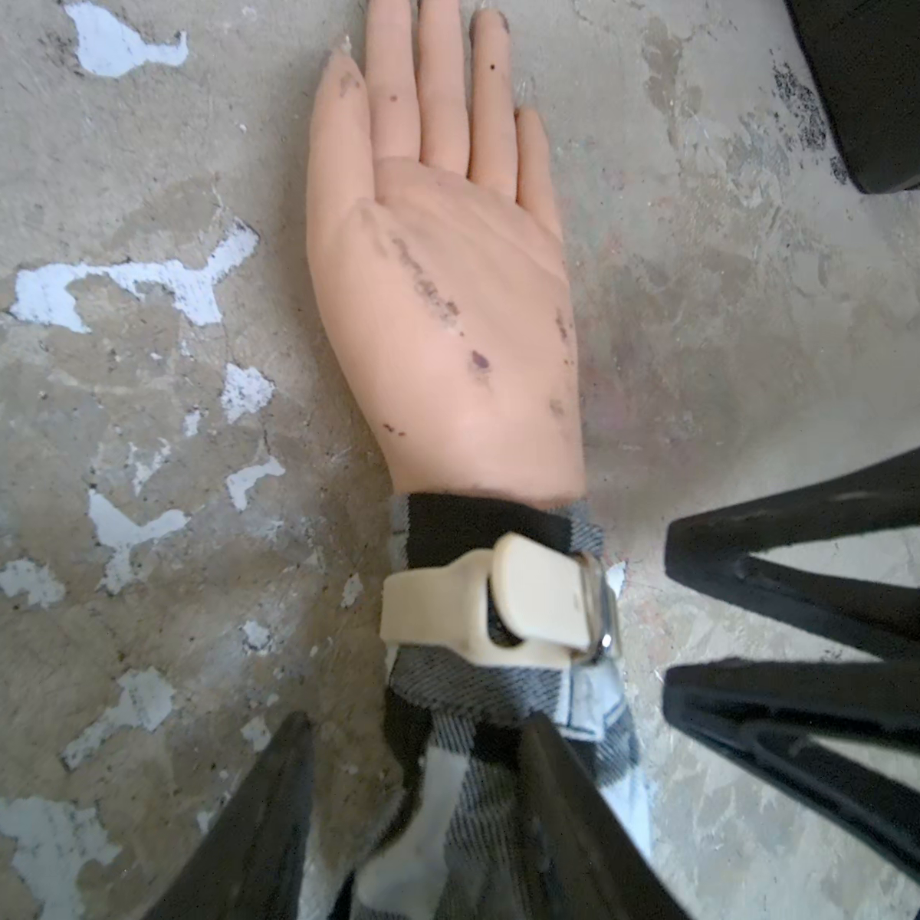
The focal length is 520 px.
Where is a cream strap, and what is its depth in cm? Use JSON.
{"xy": [551, 599], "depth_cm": 10.2}
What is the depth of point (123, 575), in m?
0.122
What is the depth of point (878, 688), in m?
0.077
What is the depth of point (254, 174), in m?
0.155
